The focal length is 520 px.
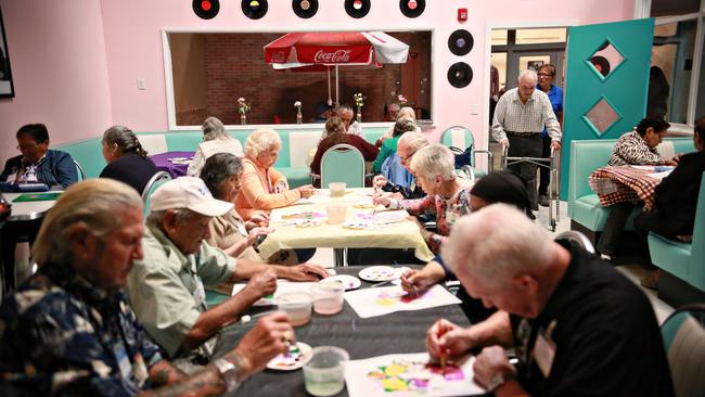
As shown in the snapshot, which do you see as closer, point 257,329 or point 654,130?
point 257,329

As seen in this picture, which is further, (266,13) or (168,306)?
(266,13)

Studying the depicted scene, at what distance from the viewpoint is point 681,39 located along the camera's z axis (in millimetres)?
6617

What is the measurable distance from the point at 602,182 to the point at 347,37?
11.9ft

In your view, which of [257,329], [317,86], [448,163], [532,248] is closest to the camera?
[532,248]

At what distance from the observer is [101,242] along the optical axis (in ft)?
3.62

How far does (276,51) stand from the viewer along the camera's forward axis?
259 inches

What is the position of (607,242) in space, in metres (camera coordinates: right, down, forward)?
(2.13, 0.37, 4.38)

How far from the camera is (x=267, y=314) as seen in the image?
5.74ft

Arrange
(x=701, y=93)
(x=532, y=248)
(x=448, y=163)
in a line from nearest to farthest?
1. (x=532, y=248)
2. (x=448, y=163)
3. (x=701, y=93)

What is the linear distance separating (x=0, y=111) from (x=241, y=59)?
706 cm

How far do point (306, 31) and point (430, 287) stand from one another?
5.97 meters

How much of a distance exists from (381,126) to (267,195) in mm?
4391

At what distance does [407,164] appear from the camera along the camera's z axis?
3666mm

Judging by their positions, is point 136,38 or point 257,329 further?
point 136,38

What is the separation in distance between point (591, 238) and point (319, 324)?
13.0 ft

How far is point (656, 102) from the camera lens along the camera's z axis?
696 cm

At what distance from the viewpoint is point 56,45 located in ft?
18.4

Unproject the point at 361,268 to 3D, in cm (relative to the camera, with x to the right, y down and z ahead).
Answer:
(4, 29, 218)

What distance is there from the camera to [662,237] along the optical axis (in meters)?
3.67

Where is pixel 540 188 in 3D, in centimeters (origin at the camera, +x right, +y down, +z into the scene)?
(245, -13, 682)

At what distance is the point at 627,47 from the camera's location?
6.36 metres

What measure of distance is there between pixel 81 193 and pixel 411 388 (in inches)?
34.3
